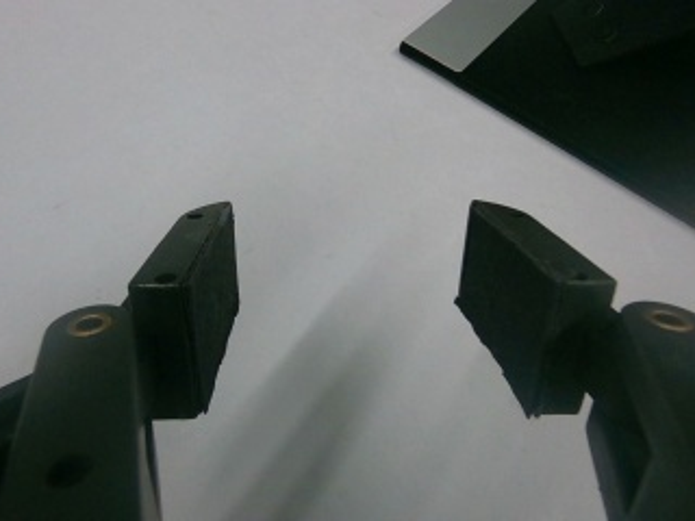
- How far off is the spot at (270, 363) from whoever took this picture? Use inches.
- 5.2 inches
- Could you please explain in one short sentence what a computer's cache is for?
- A cache keeps frequently used data close at hand so that it can be accessed more quickly.
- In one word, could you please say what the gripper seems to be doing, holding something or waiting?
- Waiting
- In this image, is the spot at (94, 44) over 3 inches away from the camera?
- yes
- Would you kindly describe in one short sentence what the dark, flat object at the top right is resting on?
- It is resting on a pale, plain surface.
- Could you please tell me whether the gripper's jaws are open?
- Yes, they are open.
